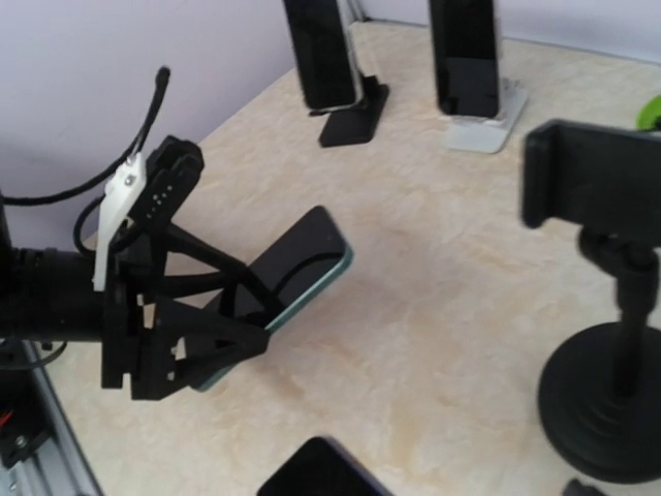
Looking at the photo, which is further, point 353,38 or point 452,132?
point 353,38

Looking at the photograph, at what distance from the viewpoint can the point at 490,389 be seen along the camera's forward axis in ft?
1.179

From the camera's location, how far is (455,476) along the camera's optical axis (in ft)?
1.072

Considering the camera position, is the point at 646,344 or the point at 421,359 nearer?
the point at 646,344

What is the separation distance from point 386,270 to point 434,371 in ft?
0.375

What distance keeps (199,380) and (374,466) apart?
138 mm

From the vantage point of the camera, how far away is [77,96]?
2.217 feet

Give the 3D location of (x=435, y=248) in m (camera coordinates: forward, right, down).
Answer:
(0.466, 0.098, 0.000)

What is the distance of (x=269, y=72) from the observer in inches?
33.92

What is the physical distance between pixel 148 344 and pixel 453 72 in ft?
1.285

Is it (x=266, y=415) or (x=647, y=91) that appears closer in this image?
(x=266, y=415)

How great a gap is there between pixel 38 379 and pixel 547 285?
0.536 m

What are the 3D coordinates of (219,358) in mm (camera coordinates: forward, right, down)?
(316, -65, 67)

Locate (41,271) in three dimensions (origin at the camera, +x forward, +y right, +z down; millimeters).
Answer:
(281, -163, 13)

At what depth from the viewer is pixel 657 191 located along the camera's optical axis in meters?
0.148

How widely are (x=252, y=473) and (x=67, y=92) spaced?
1.851ft

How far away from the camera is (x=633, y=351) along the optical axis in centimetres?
26.1

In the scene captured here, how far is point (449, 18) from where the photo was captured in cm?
47.9

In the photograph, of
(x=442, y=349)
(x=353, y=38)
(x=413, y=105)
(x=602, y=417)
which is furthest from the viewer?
(x=353, y=38)

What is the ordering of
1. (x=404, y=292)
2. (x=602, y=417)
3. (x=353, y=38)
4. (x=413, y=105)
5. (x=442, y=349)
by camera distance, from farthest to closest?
(x=353, y=38)
(x=413, y=105)
(x=404, y=292)
(x=442, y=349)
(x=602, y=417)

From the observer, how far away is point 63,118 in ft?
2.212

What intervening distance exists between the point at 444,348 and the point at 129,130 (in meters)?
0.576

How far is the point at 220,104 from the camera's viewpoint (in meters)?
0.826
